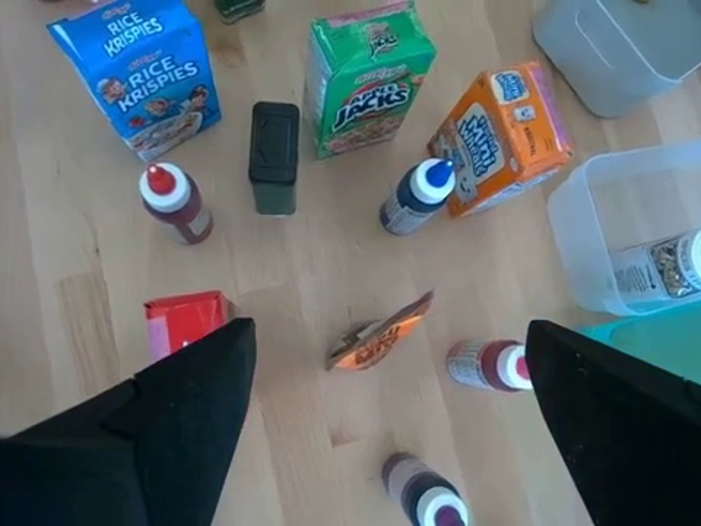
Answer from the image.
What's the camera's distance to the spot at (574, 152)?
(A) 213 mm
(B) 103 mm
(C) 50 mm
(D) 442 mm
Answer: D
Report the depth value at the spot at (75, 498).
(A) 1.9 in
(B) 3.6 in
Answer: A
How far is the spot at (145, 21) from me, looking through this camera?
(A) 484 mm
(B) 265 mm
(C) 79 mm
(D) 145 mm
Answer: B
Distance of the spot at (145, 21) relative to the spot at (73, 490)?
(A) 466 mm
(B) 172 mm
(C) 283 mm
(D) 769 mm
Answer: C
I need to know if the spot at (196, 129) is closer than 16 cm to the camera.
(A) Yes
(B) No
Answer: B
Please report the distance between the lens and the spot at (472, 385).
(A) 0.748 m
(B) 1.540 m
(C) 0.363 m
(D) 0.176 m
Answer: C
